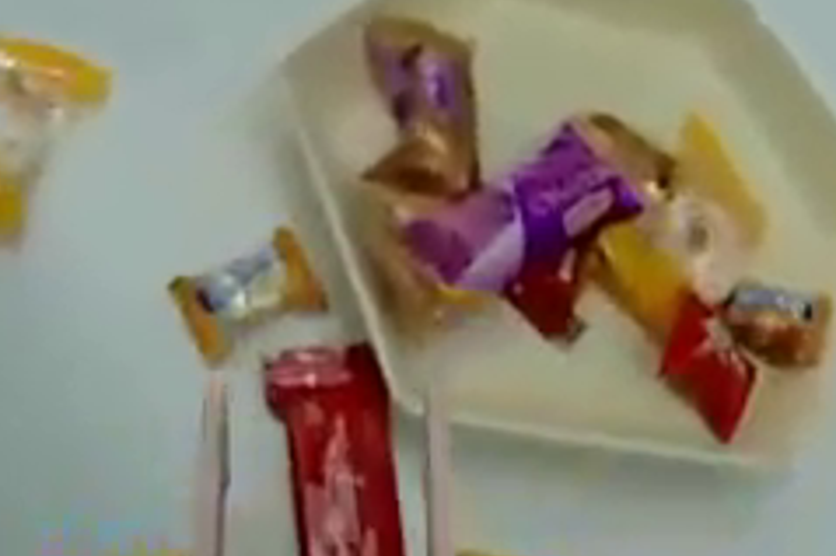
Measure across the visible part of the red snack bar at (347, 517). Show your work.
Actual size ≈ 2.7 cm
Opposite edges: (294, 523), (399, 513)
Apparent size = √((399 - 294)² + (523 - 513)²) = 105 px
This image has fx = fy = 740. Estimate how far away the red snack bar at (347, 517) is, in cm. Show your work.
Distance from the camera = focal length · actual size / apparent size = 740 · 2.7 / 105 = 19.0 cm
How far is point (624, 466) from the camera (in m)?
0.197
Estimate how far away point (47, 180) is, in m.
0.239
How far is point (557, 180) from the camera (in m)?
0.204
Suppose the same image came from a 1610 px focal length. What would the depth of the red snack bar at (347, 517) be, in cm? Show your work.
Distance from the camera = focal length · actual size / apparent size = 1610 · 2.7 / 105 = 41.4 cm
